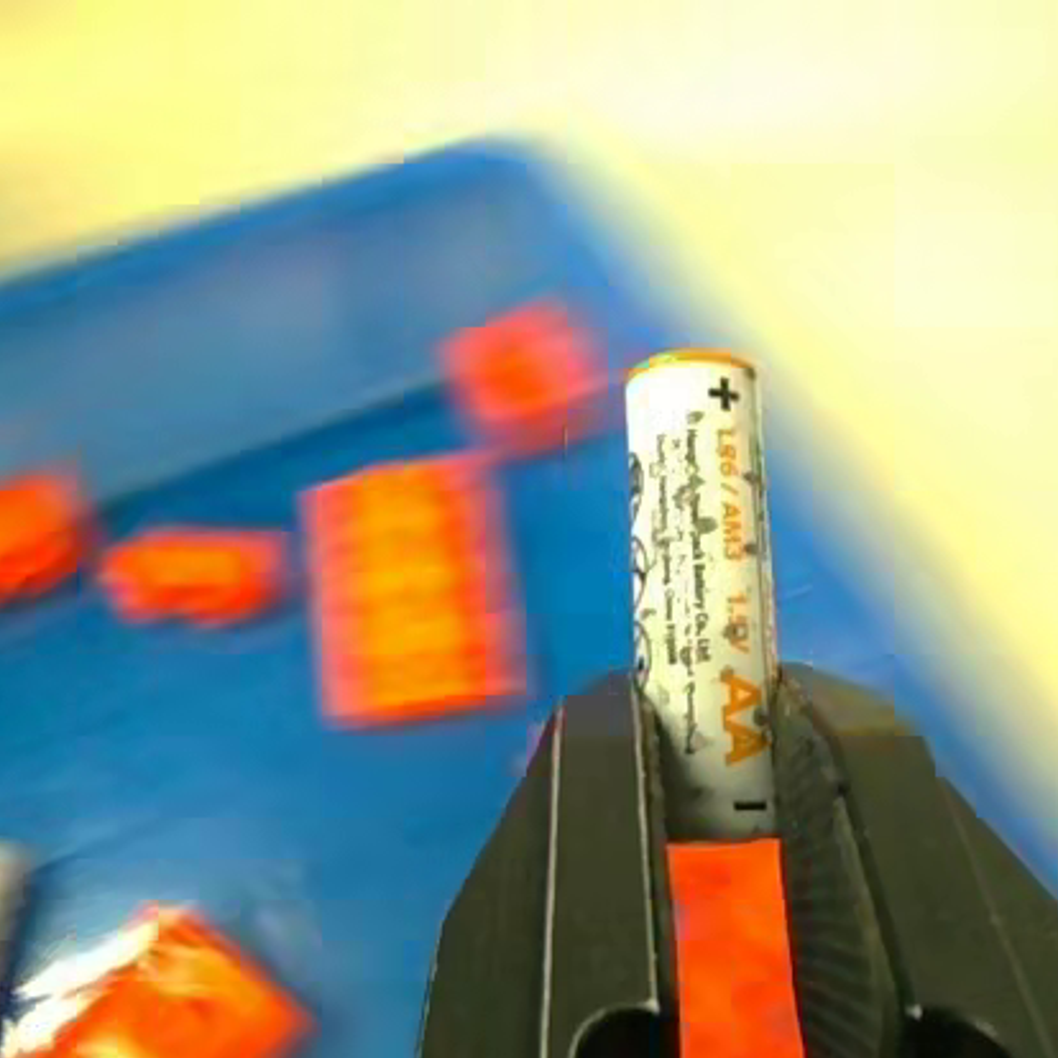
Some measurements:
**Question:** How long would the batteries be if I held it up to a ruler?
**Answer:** 4.6 centimeters

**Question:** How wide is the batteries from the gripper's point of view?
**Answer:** 1.3 centimeters

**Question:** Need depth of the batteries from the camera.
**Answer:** 9.4 centimeters

